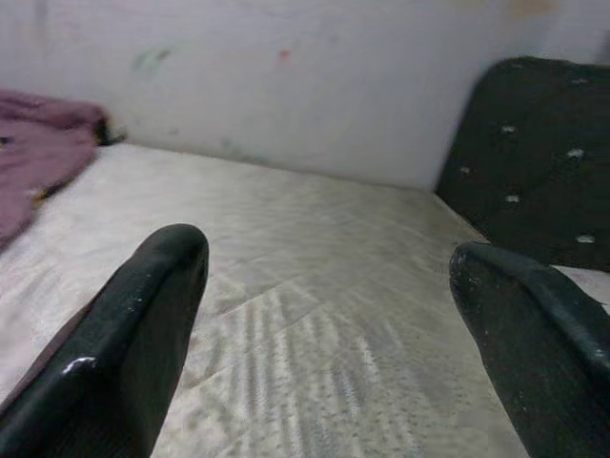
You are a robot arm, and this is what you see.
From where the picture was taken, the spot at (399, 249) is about 104.1 centimeters away.
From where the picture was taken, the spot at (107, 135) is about 121.5 centimeters away.
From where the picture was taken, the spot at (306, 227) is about 103.3 centimeters away.
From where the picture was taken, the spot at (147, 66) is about 122.2 centimeters away.
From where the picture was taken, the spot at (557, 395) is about 6.5 centimeters away.
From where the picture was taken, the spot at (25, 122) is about 112.1 centimeters away.
